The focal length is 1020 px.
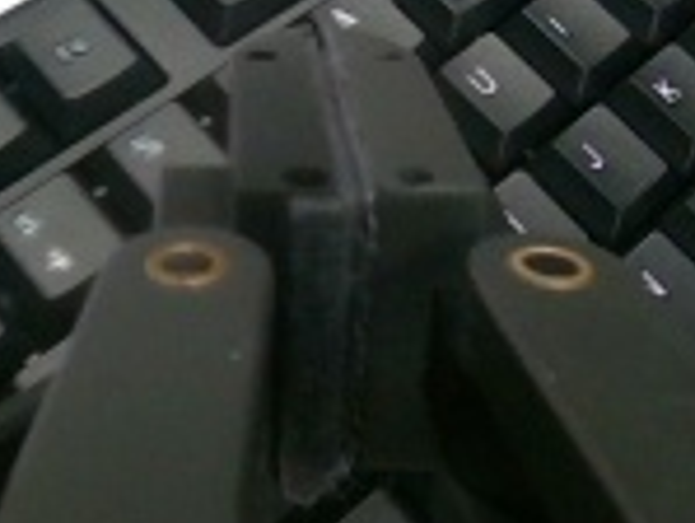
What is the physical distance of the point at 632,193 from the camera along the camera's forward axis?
0.492ft

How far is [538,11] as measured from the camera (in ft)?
0.526

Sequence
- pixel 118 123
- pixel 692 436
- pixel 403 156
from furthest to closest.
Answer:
1. pixel 118 123
2. pixel 403 156
3. pixel 692 436

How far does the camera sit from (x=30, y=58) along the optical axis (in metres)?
0.137

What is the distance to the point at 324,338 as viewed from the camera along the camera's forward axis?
8.7 cm

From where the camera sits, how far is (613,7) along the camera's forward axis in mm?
166

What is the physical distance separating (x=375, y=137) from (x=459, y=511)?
3.2 cm

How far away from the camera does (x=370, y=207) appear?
3.24 inches

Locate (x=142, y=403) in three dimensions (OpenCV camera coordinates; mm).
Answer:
(-13, 9, 63)

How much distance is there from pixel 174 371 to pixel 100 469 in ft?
0.033

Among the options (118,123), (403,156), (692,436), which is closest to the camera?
(692,436)

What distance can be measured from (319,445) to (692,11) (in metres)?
0.117

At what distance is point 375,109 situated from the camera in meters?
0.095

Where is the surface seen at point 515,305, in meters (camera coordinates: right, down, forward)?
(0.012, 0.003, 0.075)

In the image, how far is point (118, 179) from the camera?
134 mm

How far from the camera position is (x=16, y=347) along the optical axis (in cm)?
12.3

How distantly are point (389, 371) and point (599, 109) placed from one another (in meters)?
0.081

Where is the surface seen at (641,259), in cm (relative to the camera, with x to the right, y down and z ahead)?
(4.1, -0.1, 14.7)

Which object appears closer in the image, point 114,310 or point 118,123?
point 114,310

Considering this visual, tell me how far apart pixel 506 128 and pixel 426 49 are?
0.057ft

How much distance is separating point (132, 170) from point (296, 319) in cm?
5.6

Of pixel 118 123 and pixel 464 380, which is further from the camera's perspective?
pixel 118 123
